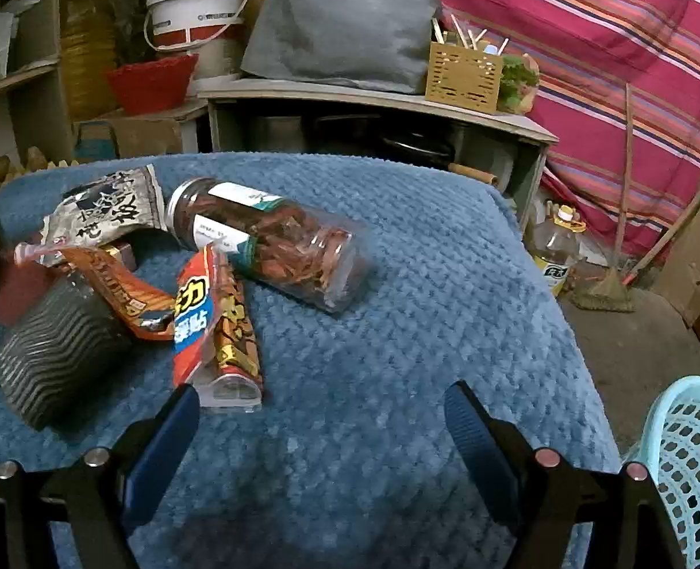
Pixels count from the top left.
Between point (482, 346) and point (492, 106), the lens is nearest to point (482, 346).
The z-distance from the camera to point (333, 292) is 8 inches.
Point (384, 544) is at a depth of 4 inches.
